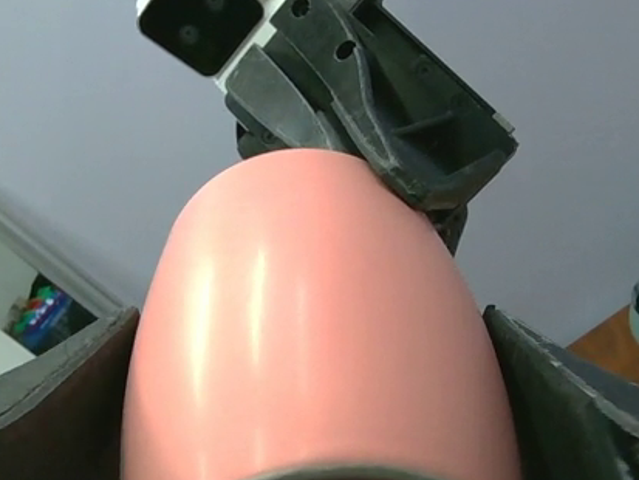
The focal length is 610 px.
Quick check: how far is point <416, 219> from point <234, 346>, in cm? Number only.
5.9
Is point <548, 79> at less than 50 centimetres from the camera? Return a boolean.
false
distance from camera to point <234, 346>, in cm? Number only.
10.0
